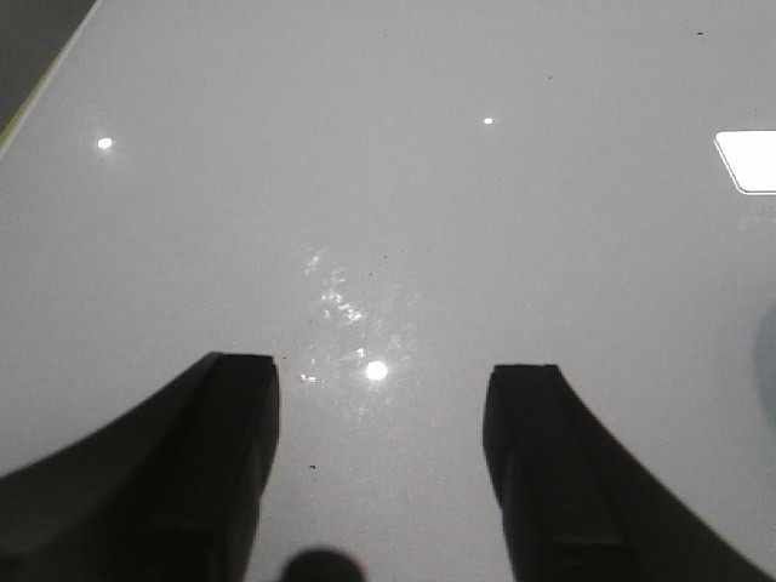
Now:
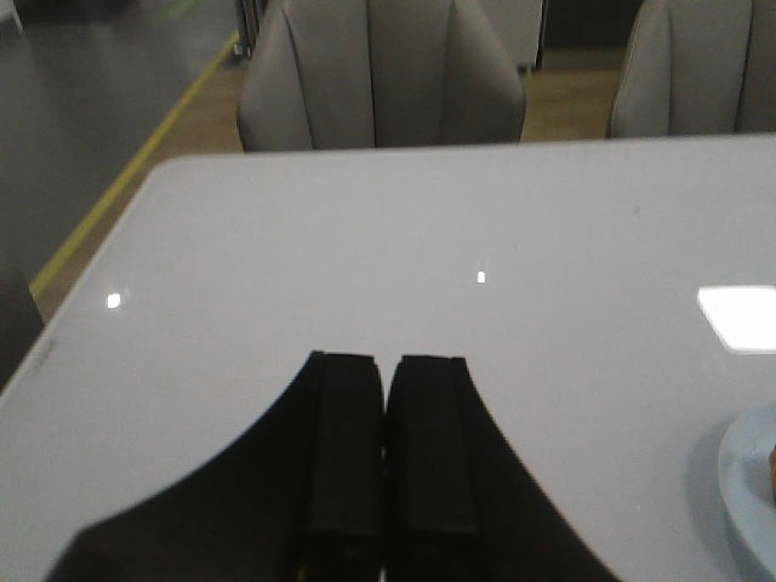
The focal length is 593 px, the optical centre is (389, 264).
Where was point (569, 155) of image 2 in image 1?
out of view
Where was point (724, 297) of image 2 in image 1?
out of view
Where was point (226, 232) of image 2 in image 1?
[193, 67]
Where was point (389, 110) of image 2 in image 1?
out of view
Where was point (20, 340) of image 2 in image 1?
out of view
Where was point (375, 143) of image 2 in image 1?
out of view
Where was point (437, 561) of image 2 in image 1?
on the gripper
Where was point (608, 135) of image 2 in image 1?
out of view
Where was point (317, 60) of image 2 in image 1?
out of view
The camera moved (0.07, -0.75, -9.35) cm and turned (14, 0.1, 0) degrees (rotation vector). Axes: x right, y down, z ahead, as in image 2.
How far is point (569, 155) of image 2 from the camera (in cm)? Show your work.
Same point in image 1: out of view, so can't triangulate
Depth by eye: about 81.1 cm
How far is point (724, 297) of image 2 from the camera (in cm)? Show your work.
Same point in image 1: out of view, so can't triangulate
Depth by eye: about 56.3 cm
